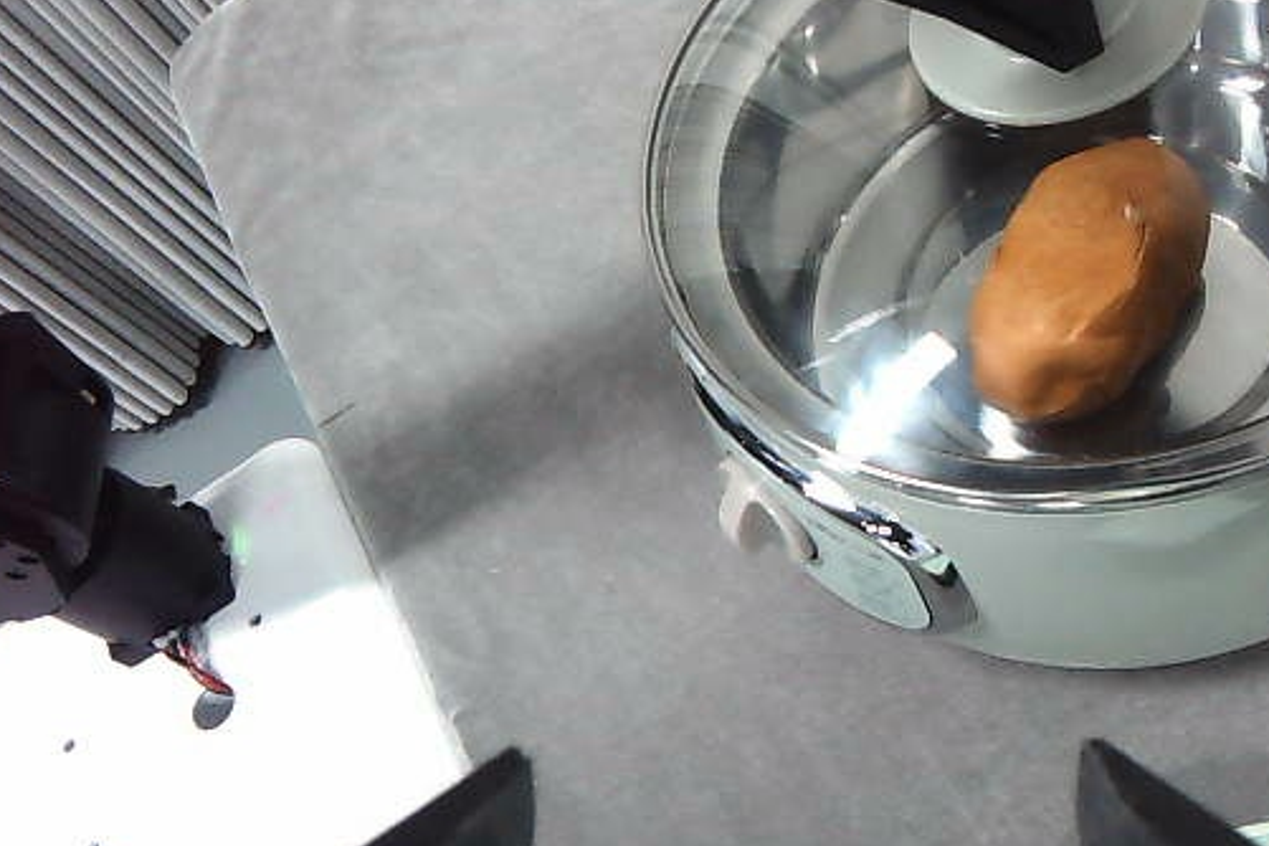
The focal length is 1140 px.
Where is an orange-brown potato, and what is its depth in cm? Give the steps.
Location: (1092, 277)
Opposite edges: (1014, 414), (1161, 148)
Apparent span = √((1161 - 1014)² + (414 - 148)²) = 304 px
Physical span ≈ 8.8 cm
Depth = focal length × physical span / apparent span = 1140 × 8.8 / 304 = 33.0 cm
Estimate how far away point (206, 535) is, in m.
0.483
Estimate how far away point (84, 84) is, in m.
1.318
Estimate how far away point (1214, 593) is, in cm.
29.6
